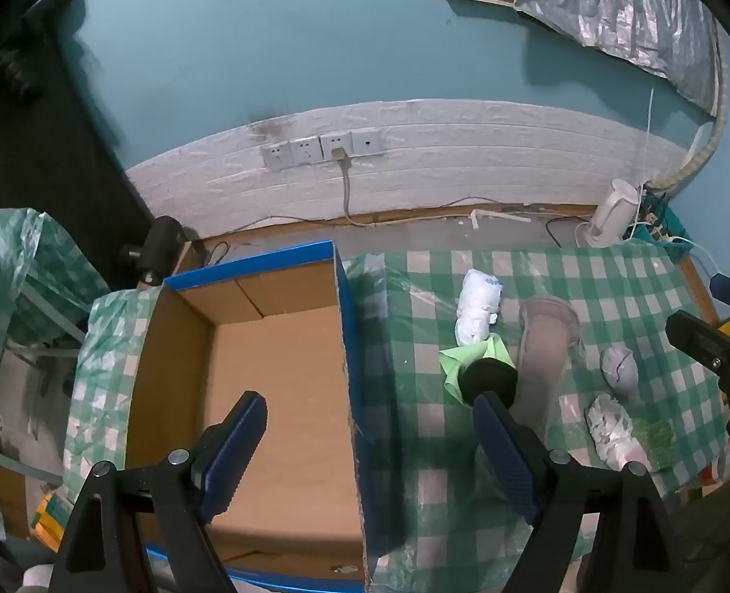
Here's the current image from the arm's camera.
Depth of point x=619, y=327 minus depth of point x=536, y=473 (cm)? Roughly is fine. With point x=536, y=473 set to zero depth, point x=619, y=327 sits at 27 centimetres.
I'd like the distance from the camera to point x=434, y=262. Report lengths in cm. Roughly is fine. Relative to the camera, point x=434, y=262 sits at a depth of 39 centimetres.
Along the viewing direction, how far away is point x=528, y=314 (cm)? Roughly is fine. The photo places point x=528, y=314 at a depth of 30 centimetres.
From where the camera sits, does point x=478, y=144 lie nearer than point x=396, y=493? no
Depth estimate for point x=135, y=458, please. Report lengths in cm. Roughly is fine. Looking through the camera, point x=135, y=458 is about 20 centimetres away.
